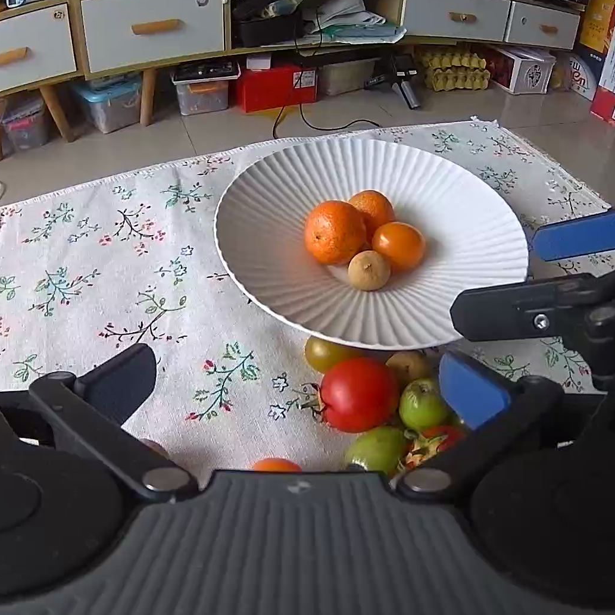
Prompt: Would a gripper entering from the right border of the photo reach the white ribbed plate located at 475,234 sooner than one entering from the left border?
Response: yes

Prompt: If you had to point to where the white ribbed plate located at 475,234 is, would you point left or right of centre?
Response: right

